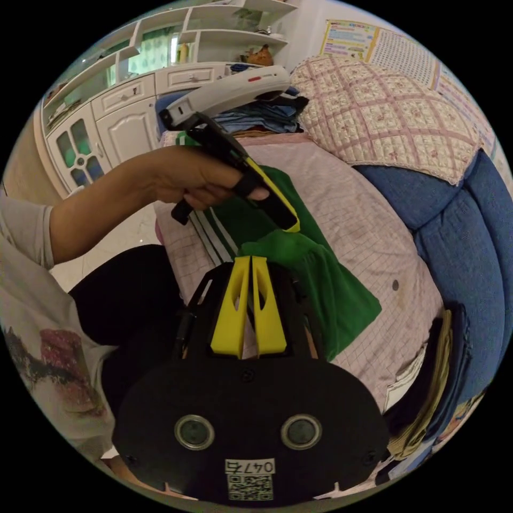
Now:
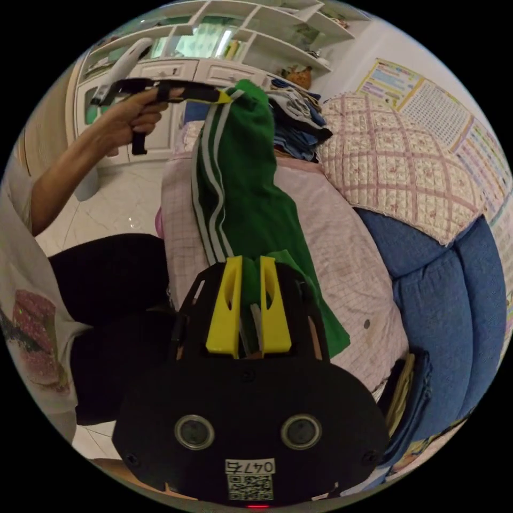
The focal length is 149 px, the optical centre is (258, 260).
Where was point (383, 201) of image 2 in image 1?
[380, 151]
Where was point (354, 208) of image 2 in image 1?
[353, 166]
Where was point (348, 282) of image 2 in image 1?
[365, 244]
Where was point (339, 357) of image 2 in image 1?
[371, 327]
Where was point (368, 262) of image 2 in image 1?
[382, 219]
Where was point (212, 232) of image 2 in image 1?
[207, 224]
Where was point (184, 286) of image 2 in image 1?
[191, 285]
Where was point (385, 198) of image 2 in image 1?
[381, 148]
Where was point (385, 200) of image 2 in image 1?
[381, 150]
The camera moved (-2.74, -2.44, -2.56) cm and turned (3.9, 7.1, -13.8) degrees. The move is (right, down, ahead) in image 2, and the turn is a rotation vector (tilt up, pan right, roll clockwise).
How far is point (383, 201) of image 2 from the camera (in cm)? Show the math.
Match in image 1: (380, 151)
Lens distortion: too large to triangulate
Depth ~ 53.4 cm
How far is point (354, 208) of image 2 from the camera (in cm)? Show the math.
Match in image 1: (353, 166)
Lens distortion: too large to triangulate
Depth ~ 70.0 cm
